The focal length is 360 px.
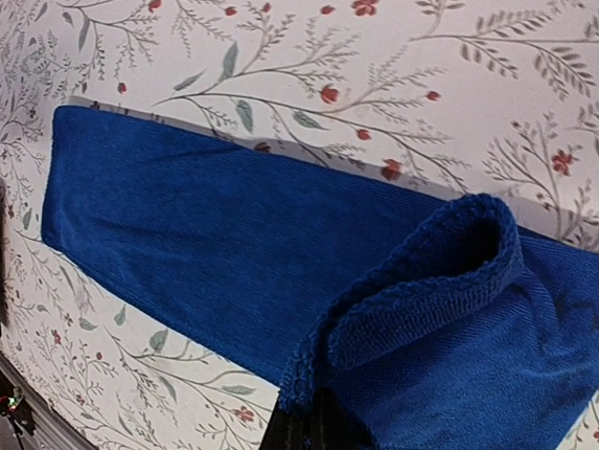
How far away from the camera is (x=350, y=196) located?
19.2cm

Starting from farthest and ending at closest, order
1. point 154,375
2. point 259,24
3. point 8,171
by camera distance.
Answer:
point 8,171, point 154,375, point 259,24

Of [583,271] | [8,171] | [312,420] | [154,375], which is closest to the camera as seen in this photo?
[312,420]

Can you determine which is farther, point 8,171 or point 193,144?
point 8,171

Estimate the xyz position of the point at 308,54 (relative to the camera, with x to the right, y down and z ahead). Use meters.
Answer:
(0.005, -0.101, 0.196)

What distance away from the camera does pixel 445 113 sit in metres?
0.173

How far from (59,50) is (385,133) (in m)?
0.342

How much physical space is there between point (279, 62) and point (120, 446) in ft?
1.318

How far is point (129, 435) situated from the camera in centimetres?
29.6

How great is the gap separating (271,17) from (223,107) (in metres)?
0.067

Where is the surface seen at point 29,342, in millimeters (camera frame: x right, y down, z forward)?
(-350, 154, 355)

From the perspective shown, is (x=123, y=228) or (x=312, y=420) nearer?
(x=312, y=420)

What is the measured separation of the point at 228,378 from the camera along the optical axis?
239 mm

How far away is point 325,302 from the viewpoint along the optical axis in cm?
20.1

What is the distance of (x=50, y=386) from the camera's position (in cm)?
34.8

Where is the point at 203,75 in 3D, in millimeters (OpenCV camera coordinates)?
(-66, -101, 222)

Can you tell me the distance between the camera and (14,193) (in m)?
0.333

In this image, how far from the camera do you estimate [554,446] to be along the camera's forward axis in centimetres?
15.4

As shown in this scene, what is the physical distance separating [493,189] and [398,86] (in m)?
0.076

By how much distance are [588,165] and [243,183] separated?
20.1 centimetres

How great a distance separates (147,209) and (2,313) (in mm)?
377

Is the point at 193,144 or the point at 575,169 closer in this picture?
the point at 575,169

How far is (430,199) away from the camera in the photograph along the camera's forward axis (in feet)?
0.586
